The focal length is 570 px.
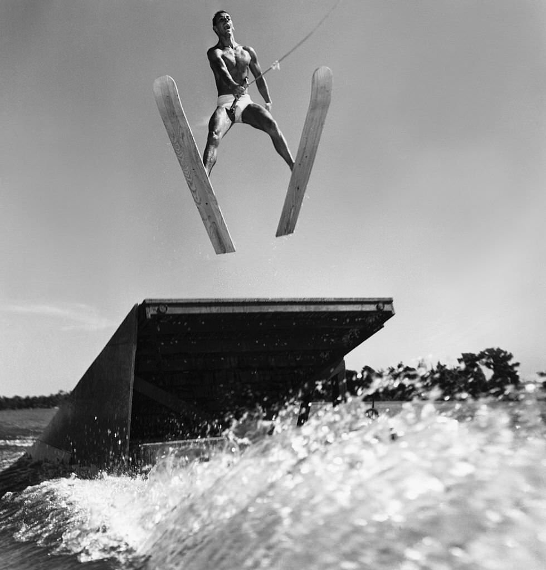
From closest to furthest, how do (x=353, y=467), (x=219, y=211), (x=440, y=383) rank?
(x=353, y=467)
(x=440, y=383)
(x=219, y=211)

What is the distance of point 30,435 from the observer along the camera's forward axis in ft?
45.7

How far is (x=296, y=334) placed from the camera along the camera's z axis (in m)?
4.73

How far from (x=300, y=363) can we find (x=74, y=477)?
238 centimetres

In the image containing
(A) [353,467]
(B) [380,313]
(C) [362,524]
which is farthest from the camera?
(B) [380,313]

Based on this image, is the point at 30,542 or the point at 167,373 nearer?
the point at 30,542

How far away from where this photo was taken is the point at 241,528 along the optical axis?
2.21 meters

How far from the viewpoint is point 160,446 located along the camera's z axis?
13.9 ft

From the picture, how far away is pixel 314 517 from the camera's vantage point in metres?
2.12

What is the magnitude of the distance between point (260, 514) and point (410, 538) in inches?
28.1

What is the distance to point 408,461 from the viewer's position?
223cm

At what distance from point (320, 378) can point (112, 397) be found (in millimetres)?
1881

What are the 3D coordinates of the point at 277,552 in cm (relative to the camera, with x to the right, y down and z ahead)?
(2, 91, 194)

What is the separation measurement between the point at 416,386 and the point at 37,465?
5860mm

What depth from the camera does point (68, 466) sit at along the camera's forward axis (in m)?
5.91

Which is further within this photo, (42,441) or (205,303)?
(42,441)

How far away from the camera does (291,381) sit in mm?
5254

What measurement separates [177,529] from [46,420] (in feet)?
66.0

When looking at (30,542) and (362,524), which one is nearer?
(362,524)

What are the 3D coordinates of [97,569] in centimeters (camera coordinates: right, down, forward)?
(-73, 119, 239)

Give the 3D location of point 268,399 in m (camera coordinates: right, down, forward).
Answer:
(-0.04, 1.05, 5.27)

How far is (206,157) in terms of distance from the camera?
18.3 ft

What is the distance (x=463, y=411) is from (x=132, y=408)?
10.8 ft
